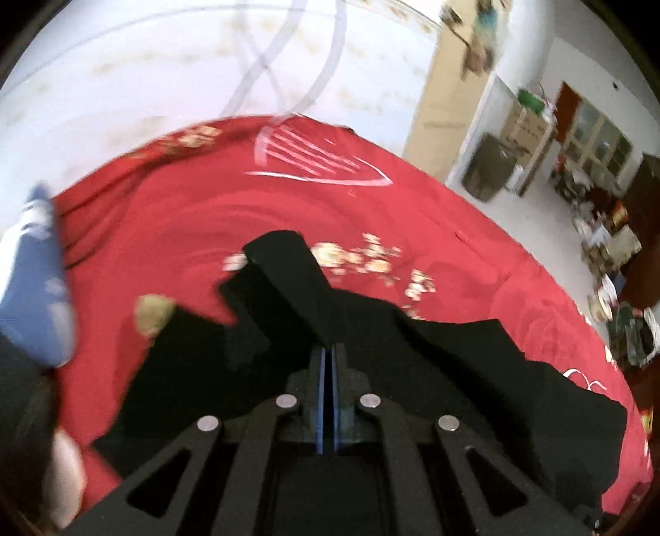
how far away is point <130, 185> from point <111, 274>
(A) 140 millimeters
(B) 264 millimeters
A
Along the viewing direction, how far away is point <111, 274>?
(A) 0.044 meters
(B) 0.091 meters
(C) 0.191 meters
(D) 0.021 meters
C
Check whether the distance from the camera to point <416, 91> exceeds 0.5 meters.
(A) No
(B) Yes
B
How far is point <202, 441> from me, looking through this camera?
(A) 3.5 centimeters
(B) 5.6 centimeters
B
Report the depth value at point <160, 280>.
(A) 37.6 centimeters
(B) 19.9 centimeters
B
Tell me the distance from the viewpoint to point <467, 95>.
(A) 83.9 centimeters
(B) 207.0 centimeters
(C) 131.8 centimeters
A
